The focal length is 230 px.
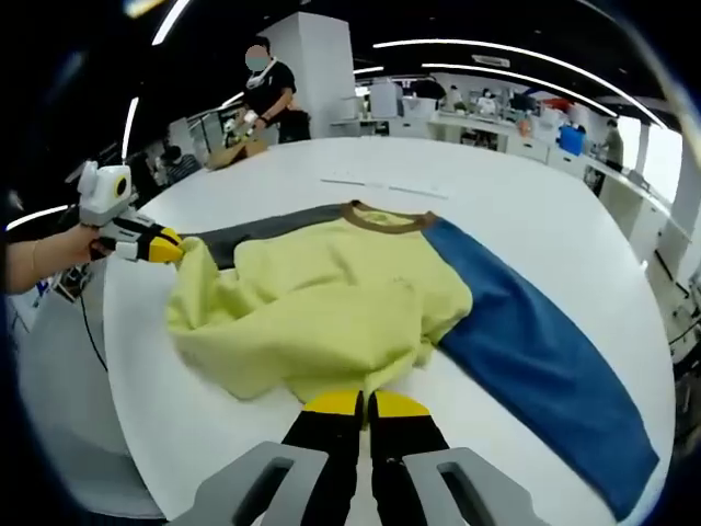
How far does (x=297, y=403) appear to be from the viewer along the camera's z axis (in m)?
0.150

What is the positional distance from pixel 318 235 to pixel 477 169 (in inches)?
18.04

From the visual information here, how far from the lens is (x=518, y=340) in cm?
16.2

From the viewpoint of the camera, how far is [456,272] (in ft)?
0.744

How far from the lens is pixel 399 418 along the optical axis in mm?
81

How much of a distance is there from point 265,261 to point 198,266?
83mm

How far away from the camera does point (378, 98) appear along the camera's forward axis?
1890 millimetres

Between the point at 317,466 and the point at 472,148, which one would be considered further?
the point at 472,148

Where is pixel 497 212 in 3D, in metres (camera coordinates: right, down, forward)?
(0.225, -0.114, 0.326)

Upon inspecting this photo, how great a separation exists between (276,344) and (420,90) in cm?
484.5

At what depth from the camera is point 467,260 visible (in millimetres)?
242

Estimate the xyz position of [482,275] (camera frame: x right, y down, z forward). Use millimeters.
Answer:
(127, -5, 222)

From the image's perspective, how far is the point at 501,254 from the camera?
9.81 inches

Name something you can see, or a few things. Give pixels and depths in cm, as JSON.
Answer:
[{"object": "yellow sweater", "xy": [329, 312], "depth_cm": 16.5}, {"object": "blue panel", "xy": [536, 352], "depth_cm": 15.0}, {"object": "collar", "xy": [386, 217], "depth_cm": 31.9}]

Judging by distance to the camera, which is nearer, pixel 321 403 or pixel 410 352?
pixel 321 403

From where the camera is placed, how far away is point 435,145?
716 millimetres

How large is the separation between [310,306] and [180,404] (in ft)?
0.546

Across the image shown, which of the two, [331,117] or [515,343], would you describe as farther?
[331,117]
